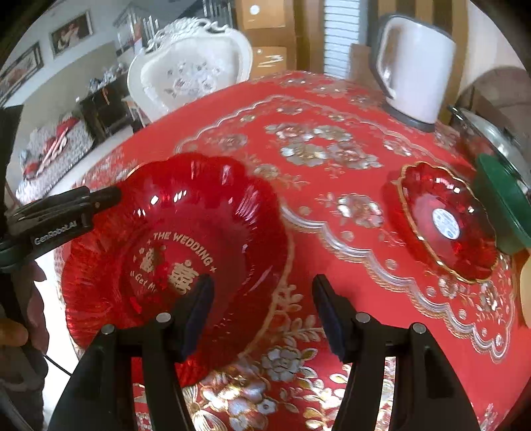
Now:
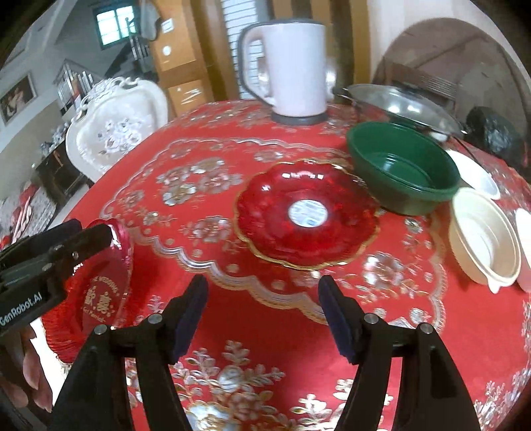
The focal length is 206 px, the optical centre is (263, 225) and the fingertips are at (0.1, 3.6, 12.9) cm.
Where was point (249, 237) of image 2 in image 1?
[420, 233]
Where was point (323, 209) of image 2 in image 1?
[455, 224]
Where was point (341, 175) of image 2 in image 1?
[470, 197]
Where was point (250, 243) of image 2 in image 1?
[424, 241]
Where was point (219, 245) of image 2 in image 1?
[374, 232]
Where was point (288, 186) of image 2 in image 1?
[430, 189]
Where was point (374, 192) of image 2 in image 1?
[490, 223]
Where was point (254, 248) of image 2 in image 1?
[431, 248]
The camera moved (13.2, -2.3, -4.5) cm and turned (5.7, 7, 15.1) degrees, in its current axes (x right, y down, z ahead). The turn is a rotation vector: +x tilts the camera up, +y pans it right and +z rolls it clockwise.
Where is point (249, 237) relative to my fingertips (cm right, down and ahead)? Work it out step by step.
Match in image 1: (420, 233)
Lens distortion: too large to triangulate
Depth by eye ≈ 19.8 cm
Right of the camera = (x - centre x) × depth / focal length = (249 - 263) × 19.8 / 206 = -1.3 cm
Down from the camera = (y - centre y) × depth / focal length = (237 - 225) × 19.8 / 206 = 1.2 cm
From the fingertips = (right, down, depth) - fingertips = (-1.3, 1.2, 19.8) - (0.1, 3.6, 12.9) = (-1.4, -2.4, 6.9) cm
Between the fingers? no
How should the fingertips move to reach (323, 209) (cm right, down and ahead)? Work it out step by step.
Match in image 1: (455, 224)
Lens distortion: too large to triangulate
Depth by eye ≈ 23.8 cm
Right of the camera ≈ 7.2 cm
Down from the camera ≈ -1.9 cm
From the fingertips = (right, down, depth) - fingertips = (7.2, -1.9, 23.8) - (0.1, 3.6, 12.9) = (7.1, -5.5, 10.9) cm
Between the fingers? no
